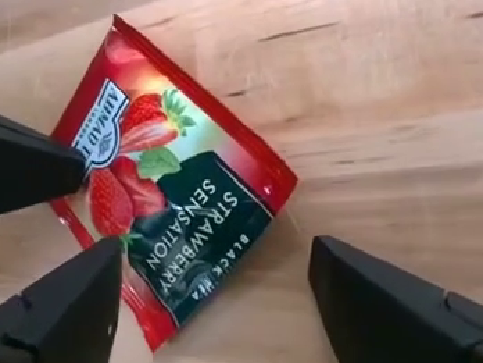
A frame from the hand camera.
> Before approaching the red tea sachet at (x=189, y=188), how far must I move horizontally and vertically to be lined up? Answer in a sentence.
Aligning the claw with the red tea sachet at (x=189, y=188) in the gripper frame takes 0.9 cm left and 1.0 cm up.
